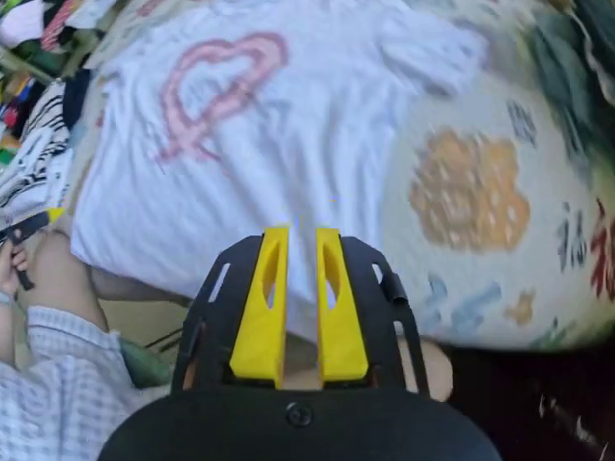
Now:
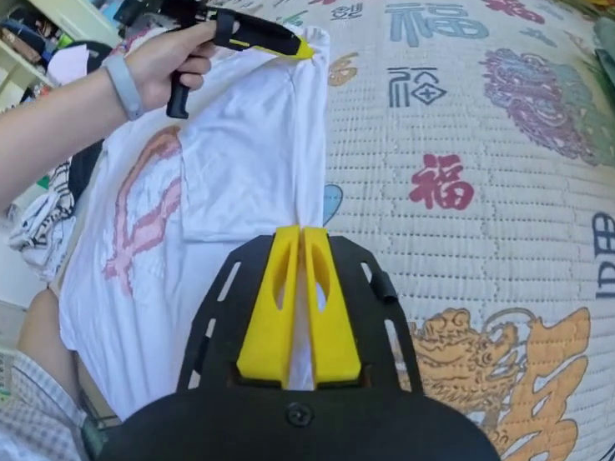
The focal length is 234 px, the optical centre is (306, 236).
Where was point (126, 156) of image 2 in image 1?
[151, 70]
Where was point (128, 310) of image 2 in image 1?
[213, 173]
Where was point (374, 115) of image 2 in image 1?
[391, 44]
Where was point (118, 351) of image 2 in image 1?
[199, 215]
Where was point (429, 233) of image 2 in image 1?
[429, 98]
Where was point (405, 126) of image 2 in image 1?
[409, 52]
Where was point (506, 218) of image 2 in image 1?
[462, 96]
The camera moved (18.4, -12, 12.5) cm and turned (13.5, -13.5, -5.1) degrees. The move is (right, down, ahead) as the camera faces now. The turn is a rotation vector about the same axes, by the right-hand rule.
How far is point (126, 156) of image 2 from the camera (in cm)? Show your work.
Same point in image 1: (151, 70)
Lens distortion: too large to triangulate
Depth by eye: about 41.4 cm
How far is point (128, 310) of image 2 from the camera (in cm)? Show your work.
Same point in image 1: (213, 173)
Lens distortion: too large to triangulate
Depth by eye: about 25.2 cm
